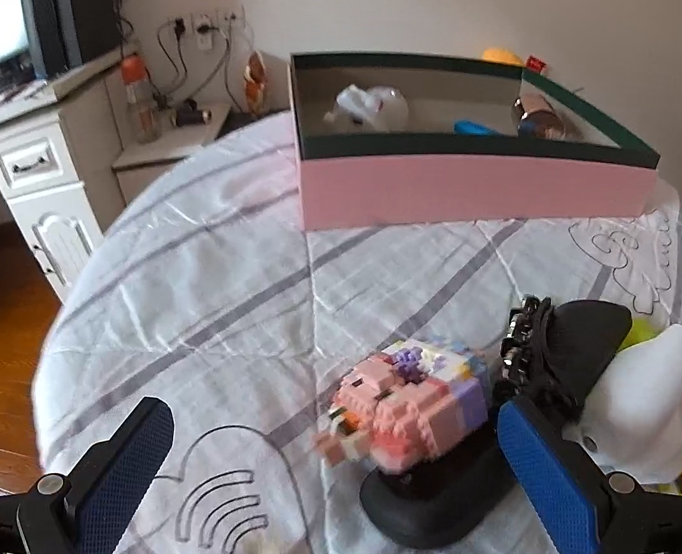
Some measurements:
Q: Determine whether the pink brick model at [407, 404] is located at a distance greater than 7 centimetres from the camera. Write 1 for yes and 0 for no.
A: 1
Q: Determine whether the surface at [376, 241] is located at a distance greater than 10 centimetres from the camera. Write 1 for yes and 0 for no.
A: 1
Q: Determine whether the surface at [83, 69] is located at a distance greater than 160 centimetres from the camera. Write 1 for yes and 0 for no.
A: 0
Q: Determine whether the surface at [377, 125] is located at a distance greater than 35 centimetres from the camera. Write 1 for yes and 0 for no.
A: 0
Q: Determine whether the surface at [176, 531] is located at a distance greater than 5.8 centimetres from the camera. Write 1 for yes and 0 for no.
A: 1
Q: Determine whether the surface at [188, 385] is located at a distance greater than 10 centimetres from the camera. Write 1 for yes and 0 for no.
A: 1
